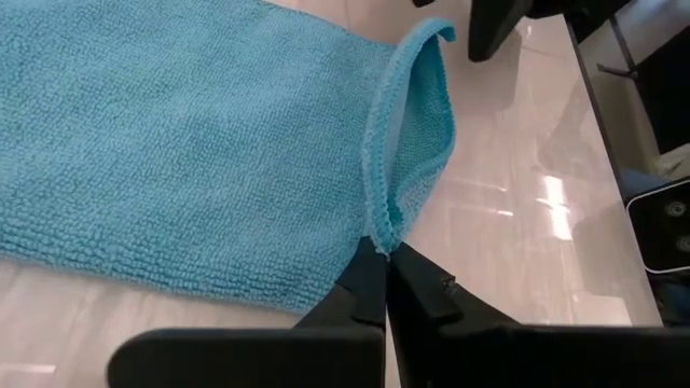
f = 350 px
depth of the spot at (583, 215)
7.6 inches
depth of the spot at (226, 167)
5.4 inches
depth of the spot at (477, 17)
6.9 inches
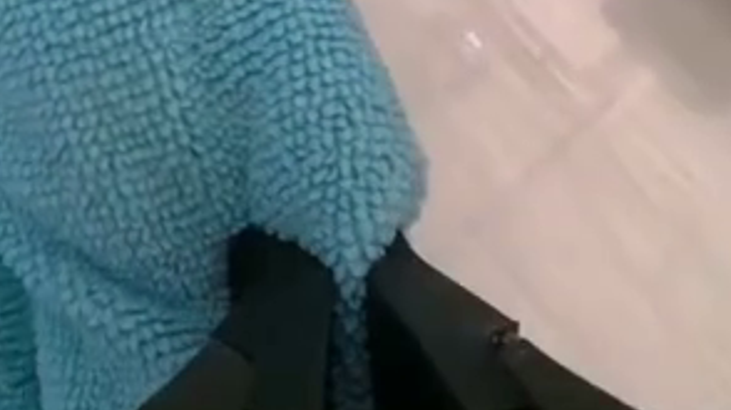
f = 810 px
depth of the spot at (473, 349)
2.9 inches
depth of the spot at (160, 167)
4.0 inches
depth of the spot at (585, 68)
7.3 inches
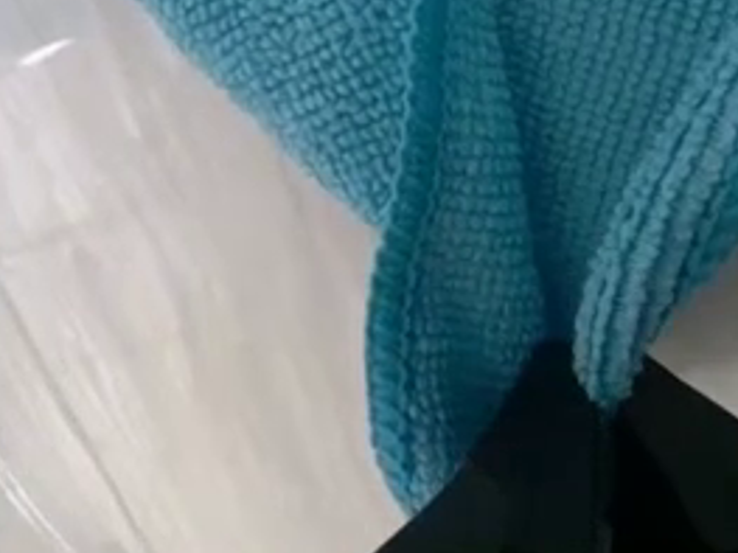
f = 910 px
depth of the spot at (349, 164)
4.3 inches
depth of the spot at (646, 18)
3.7 inches
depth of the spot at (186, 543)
6.6 inches
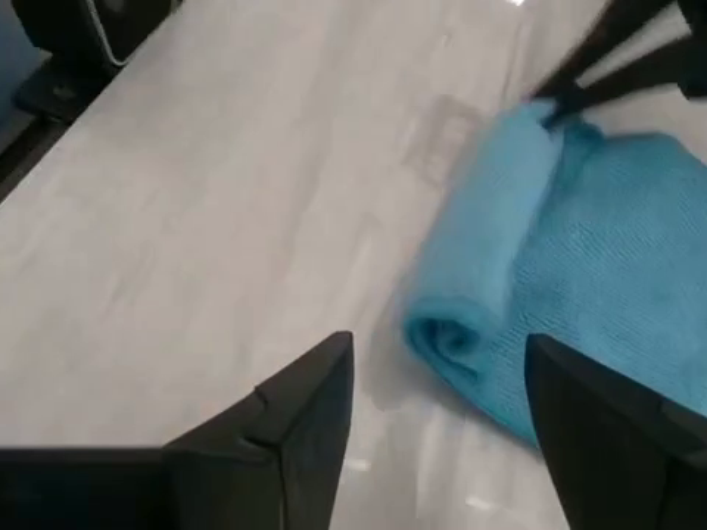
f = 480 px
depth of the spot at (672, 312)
7.0 inches
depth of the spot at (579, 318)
6.7 inches
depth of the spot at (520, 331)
6.4 inches
